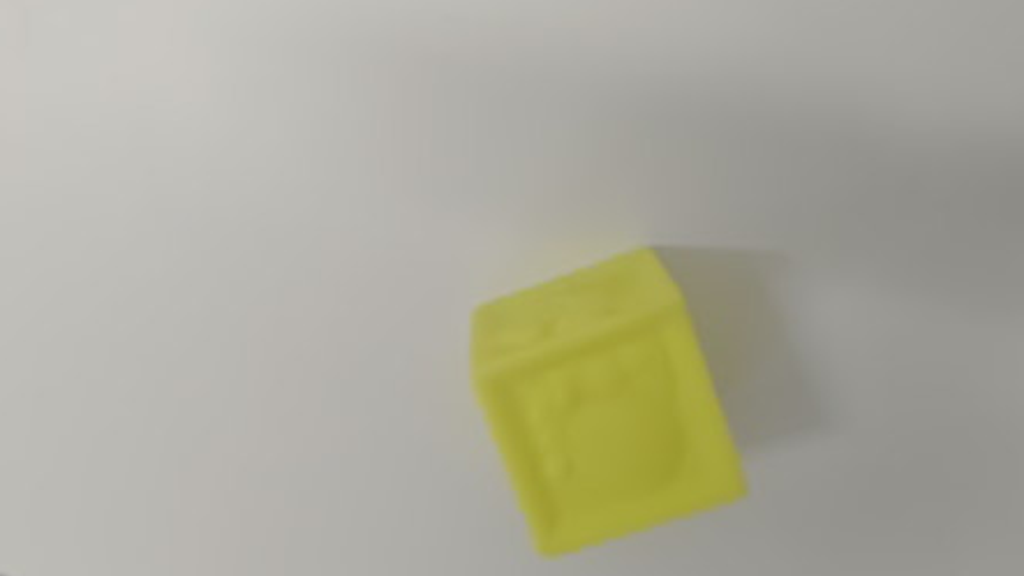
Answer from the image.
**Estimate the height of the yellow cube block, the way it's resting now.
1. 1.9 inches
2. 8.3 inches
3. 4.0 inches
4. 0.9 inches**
1. 1.9 inches

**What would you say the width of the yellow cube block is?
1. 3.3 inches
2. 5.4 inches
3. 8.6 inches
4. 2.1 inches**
4. 2.1 inches

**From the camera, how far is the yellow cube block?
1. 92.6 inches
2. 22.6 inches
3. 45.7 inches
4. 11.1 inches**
4. 11.1 inches

